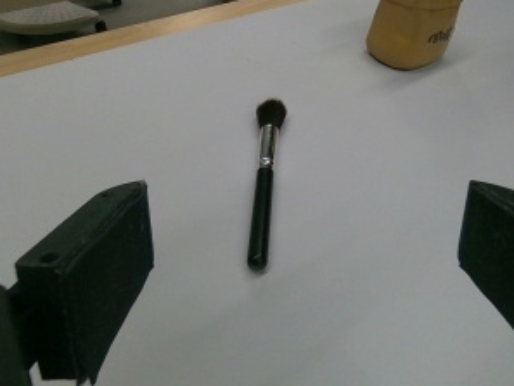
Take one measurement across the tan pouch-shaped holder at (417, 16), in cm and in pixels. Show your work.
Real size ≈ 7.3 cm
Edge pixels: (379, 3), (453, 28)
Size in the image = √((453 − 379)² + (28 − 3)²) = 78 px
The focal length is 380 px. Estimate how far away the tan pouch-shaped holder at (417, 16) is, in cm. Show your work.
Distance = focal length × real size / size in the image = 380 × 7.3 / 78 = 35.6 cm
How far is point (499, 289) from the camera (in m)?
0.082
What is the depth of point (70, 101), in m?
0.326
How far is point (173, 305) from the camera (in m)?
0.195
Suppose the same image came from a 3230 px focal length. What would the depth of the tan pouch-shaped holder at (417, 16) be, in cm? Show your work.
Distance = focal length × real size / size in the image = 3230 × 7.3 / 78 = 302.3 cm
